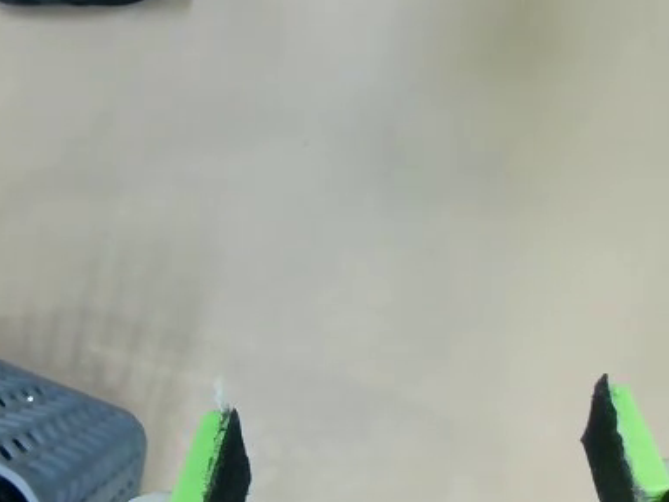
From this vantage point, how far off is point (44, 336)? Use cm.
32.7 cm.
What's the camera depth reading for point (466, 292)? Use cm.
30.9 cm.
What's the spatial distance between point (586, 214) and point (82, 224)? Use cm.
26.7 cm.
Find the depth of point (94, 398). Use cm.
32.3 cm.
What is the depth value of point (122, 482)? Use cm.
28.9 cm.
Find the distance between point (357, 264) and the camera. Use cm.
31.3 cm.
